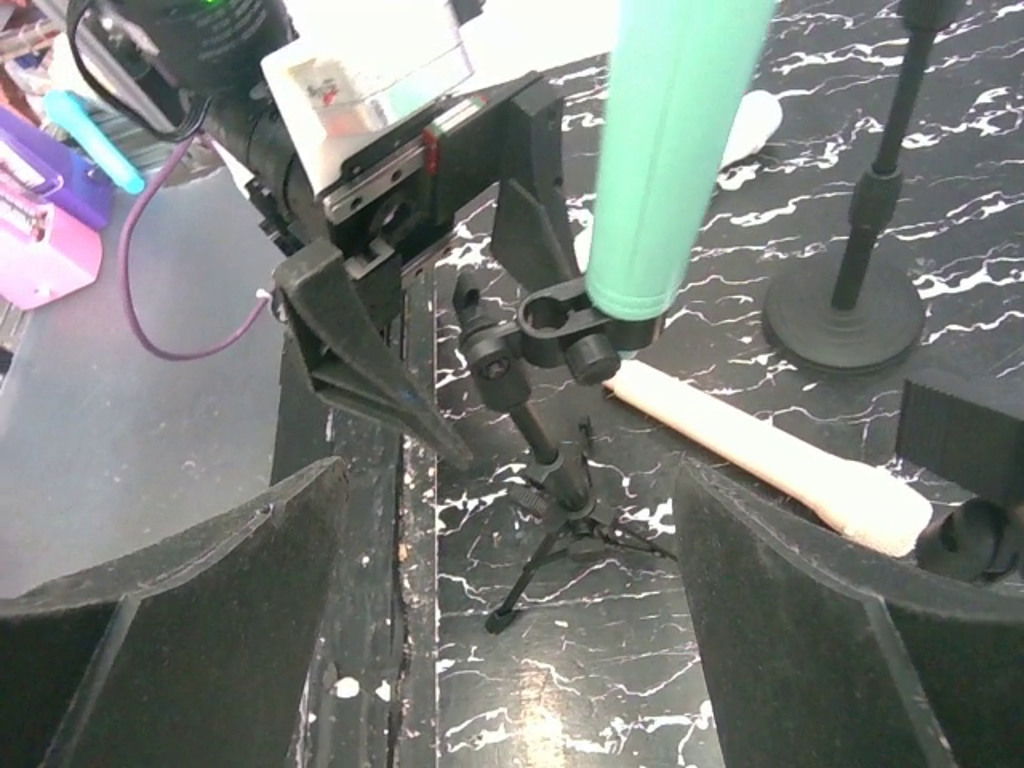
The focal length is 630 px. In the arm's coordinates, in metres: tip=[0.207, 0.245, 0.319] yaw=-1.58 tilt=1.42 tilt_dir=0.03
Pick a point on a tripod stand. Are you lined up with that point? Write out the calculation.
Tripod stand: at (581, 520)
Spot straight below the gripper: (632, 661)
Gap right in the image: about -0.015 m
Gap up in the image: about 0.064 m
Image right, in the arm's axes = (cos(yaw), sin(yaw)) = (cos(-1.58), sin(-1.58)) = (-0.009, -1.000)
Image up, in the arm's axes = (-sin(yaw), cos(yaw)) = (1.000, -0.009)
Move = gap right * image right + gap up * image up = -0.015 * (-0.009, -1.000) + 0.064 * (1.000, -0.009) = (0.064, 0.014) m
Goal = tip + move = (0.207, 0.245) + (0.064, 0.014) = (0.271, 0.259) m
Length of the move = sqrt(0.064^2 + 0.014^2) = 0.066 m
Lined up (within 0.02 m)? 0.066 >= 0.02, so no
